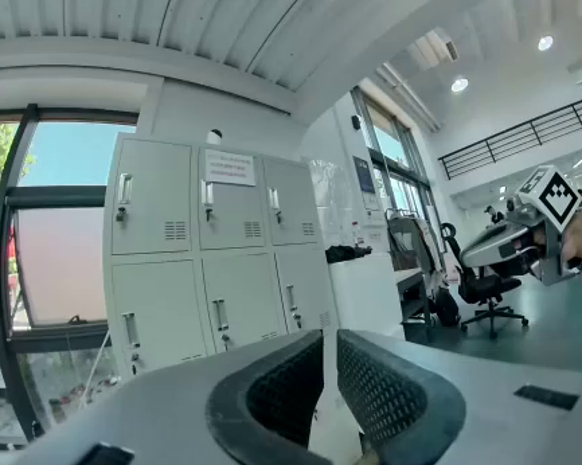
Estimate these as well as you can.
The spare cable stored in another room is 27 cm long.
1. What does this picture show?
A wide-angle view past dark gripper fingers of a bright indoor room with pale metal lockers, tall windows, an office chair and a device bearing a square marker at the right.
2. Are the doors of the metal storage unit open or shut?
The doors are shut.
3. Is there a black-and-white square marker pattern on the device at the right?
Yes, there is.
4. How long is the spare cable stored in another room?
27 cm
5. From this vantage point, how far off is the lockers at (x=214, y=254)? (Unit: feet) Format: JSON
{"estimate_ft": 2.5}
